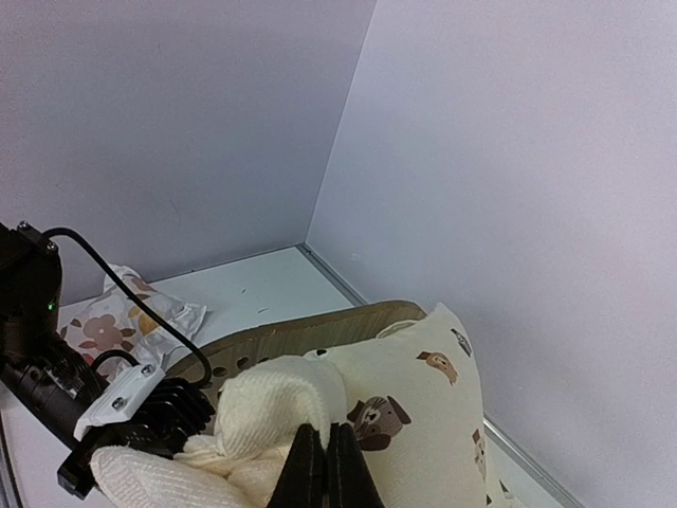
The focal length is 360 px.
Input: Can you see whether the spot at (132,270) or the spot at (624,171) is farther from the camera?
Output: spot at (132,270)
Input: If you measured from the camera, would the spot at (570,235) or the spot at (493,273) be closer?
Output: spot at (570,235)
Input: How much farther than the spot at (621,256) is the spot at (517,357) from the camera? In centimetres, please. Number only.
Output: 15.3
